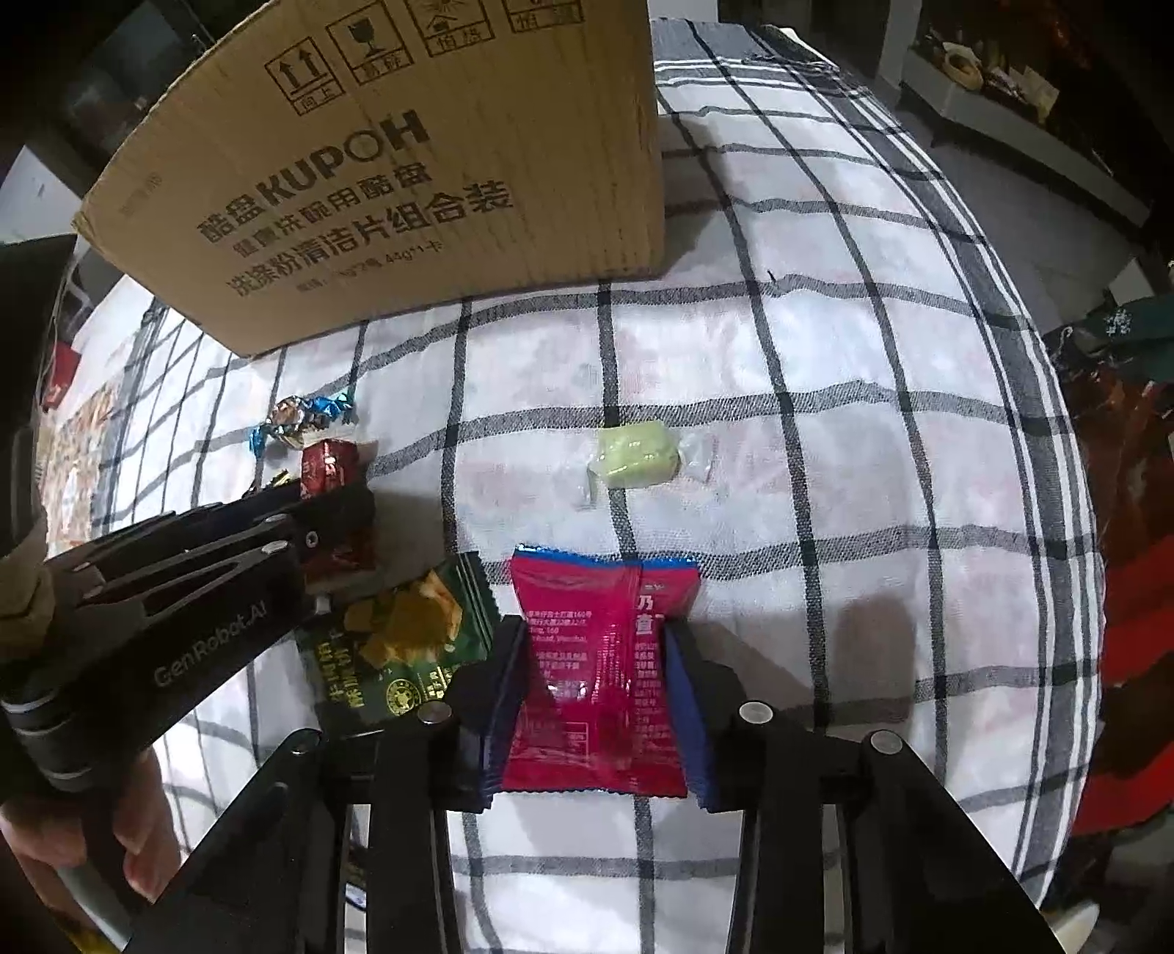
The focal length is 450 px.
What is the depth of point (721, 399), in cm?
14.9
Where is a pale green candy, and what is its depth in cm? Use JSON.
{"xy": [637, 455], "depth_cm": 14.2}
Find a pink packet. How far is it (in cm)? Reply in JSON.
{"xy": [593, 720], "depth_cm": 11.3}
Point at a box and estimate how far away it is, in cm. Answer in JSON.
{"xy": [352, 160], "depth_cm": 9.1}
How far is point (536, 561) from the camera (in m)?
0.137
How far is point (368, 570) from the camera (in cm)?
15.2
